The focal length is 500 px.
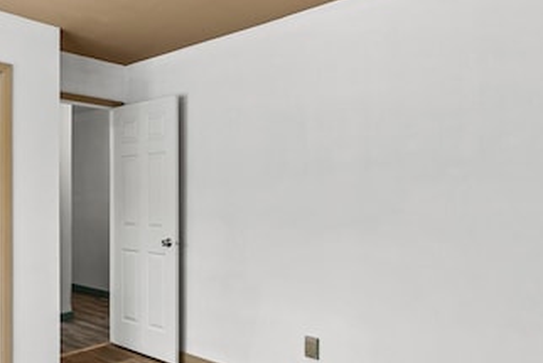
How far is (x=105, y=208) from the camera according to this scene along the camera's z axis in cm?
636

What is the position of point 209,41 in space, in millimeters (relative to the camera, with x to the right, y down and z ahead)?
(-481, -1052, 3749)

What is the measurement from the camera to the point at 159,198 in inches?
152

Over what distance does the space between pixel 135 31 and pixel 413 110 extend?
188 centimetres

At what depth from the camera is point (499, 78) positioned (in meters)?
2.66

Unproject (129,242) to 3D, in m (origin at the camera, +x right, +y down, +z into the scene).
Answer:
(-1.23, 0.52, 4.12)

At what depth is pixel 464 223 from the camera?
8.99 feet

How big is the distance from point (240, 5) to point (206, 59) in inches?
29.8

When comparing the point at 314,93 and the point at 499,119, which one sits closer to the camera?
the point at 499,119

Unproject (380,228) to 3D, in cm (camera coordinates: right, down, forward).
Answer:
(58, 27, 299)

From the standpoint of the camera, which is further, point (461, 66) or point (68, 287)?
point (68, 287)

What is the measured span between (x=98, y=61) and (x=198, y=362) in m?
2.57

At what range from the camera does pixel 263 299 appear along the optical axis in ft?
11.3

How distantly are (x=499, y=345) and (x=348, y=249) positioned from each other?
2.84ft

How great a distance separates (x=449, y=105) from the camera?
2.79 m

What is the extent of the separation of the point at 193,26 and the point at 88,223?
403cm

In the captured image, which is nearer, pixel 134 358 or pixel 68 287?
pixel 134 358

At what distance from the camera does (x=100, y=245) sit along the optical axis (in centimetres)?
635

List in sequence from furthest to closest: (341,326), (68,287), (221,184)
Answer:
1. (68,287)
2. (221,184)
3. (341,326)

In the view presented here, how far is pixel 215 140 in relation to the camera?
3.72 meters

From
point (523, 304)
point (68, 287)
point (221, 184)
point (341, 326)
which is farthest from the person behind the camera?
point (68, 287)

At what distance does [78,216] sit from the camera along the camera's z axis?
21.7 ft

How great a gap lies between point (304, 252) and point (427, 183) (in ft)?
2.82
